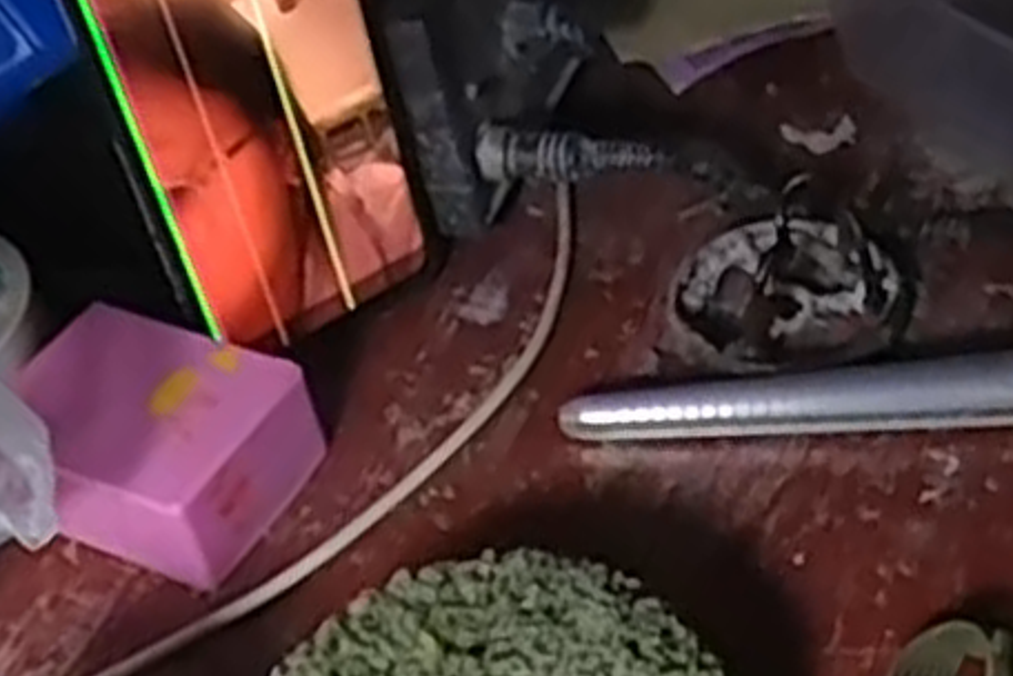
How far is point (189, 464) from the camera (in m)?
0.357
